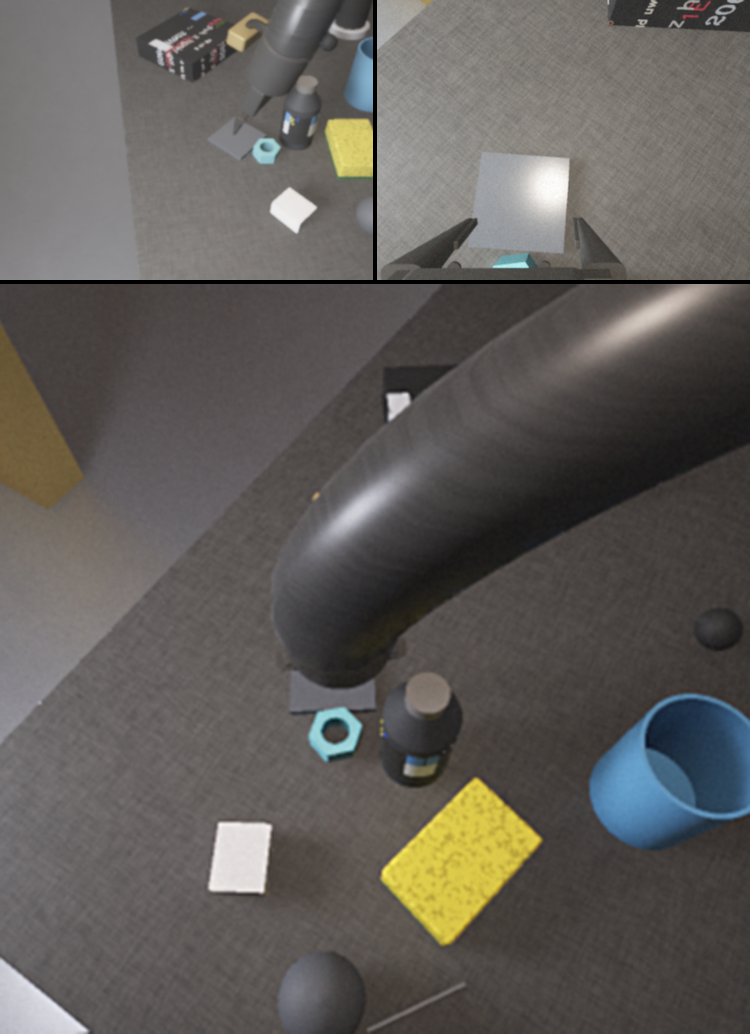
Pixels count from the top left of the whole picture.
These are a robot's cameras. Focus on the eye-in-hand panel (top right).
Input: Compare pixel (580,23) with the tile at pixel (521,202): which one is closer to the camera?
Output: the tile at pixel (521,202)
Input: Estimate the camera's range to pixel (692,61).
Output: 20.7 cm
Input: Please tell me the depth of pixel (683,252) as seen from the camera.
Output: 17.1 cm
